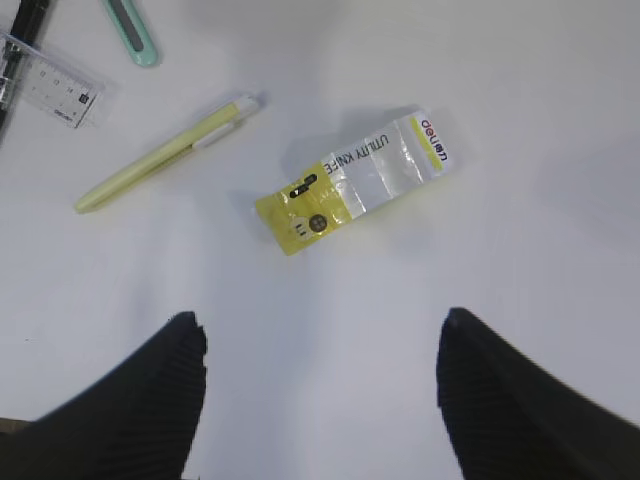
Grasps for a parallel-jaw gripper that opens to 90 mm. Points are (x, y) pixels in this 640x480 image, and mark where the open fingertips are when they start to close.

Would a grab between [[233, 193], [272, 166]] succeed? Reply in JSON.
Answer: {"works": false, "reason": "misses"}

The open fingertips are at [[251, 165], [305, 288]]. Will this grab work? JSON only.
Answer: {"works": true}

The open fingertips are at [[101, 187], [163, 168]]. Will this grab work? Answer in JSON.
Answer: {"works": false, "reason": "too_narrow"}

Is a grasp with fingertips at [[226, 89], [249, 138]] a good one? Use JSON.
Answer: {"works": false, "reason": "off_balance"}

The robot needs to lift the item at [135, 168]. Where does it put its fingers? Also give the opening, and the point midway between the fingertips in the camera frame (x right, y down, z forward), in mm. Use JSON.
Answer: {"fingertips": [[156, 132], [183, 178]], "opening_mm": 33, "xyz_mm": [-95, -41, 305]}

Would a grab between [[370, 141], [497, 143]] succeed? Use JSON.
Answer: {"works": false, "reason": "finger_hits_object"}

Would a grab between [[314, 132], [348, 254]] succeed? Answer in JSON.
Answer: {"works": true}

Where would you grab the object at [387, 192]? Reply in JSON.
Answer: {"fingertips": [[346, 129], [392, 220]]}

